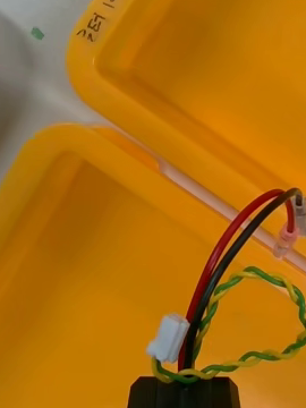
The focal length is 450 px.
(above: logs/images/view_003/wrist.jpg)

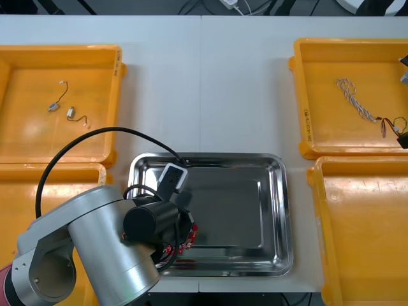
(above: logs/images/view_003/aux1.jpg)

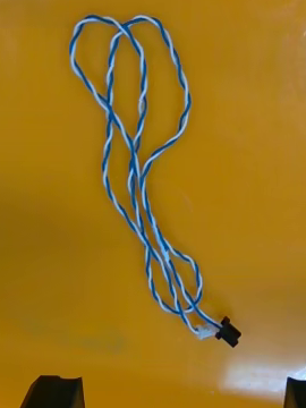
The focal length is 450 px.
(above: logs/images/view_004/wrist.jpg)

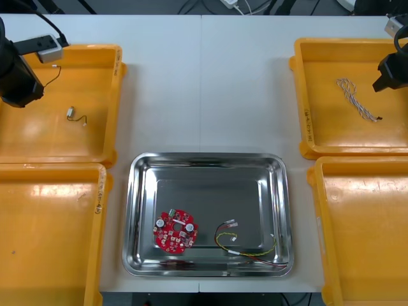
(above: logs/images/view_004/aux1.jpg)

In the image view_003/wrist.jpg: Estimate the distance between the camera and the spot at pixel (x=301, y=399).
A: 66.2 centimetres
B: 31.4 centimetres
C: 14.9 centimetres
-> B
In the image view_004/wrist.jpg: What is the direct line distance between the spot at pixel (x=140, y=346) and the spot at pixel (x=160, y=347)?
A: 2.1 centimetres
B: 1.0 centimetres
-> B
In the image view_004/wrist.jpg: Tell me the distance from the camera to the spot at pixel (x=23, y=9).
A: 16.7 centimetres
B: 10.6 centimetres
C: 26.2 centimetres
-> A
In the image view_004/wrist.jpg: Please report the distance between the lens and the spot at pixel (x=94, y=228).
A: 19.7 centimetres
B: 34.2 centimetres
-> A
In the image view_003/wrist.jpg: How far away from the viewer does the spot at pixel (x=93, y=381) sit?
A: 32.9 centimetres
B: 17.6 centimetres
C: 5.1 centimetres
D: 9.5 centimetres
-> A
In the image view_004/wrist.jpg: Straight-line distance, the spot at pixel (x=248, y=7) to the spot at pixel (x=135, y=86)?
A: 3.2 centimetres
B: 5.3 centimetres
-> B
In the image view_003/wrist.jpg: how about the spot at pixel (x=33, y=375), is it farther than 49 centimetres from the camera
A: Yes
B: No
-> B
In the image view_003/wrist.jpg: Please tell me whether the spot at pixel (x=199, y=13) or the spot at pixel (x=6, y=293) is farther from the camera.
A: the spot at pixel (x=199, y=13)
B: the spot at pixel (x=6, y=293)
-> B
